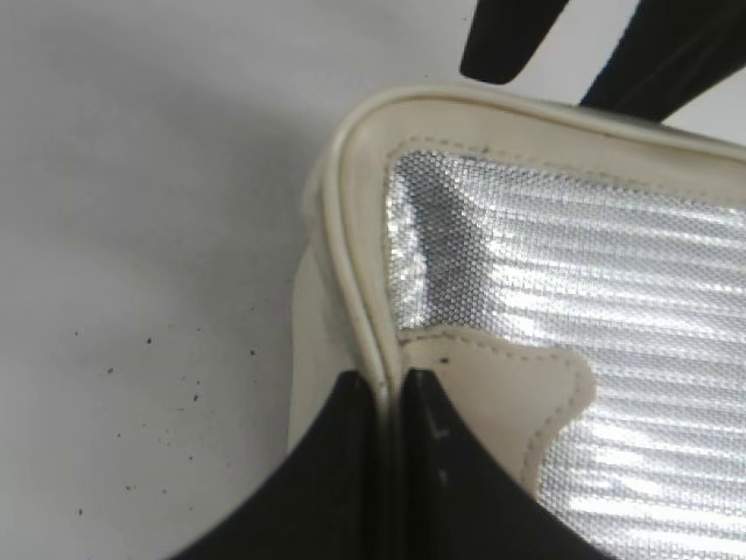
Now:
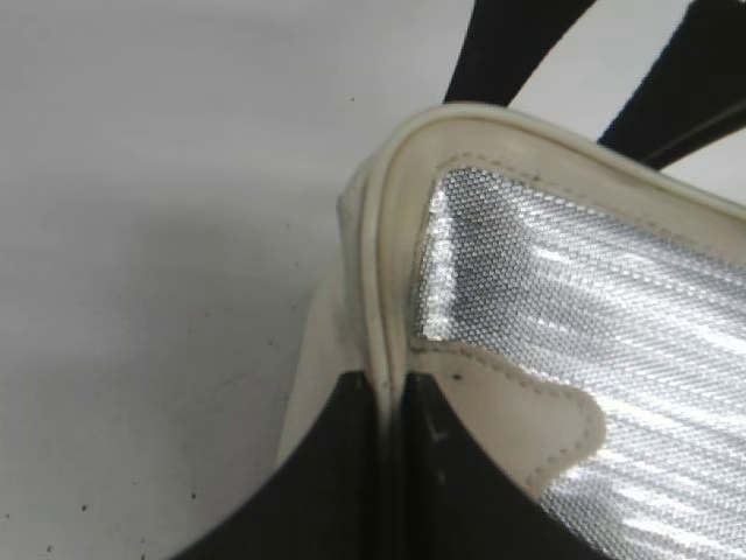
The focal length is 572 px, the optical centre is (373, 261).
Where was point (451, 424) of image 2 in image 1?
on the gripper
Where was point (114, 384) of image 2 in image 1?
[205, 227]
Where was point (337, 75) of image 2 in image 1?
out of view
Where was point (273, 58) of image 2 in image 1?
out of view
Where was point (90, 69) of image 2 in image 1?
out of view
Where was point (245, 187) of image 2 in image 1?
[356, 71]
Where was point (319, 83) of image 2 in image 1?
out of view
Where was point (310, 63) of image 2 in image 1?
out of view
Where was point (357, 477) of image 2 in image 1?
on the gripper
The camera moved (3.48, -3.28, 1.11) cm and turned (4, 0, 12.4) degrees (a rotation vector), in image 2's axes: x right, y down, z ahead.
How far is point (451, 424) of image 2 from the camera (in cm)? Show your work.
In image 1: it moves with the camera, so can't triangulate
Estimated depth ~ 9.4 cm
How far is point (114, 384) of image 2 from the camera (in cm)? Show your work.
In image 1: (205, 227)
Lens distortion: small
With the camera's turn undone = (205, 227) rotated by (-4, 0, -12.4) degrees = (206, 304)
Shift in x = 206 - 114 = 92 px
Pixels from centre = 206 - 373 = -167 px
Depth = (focal length * move right - pixels from centre * move ahead) / shift = (572 * 3.48 - (-167) * 1.11) / 92 = (1990.56 - (-185.37)) / 92 = 2175.93 / 92 = 23.7 cm
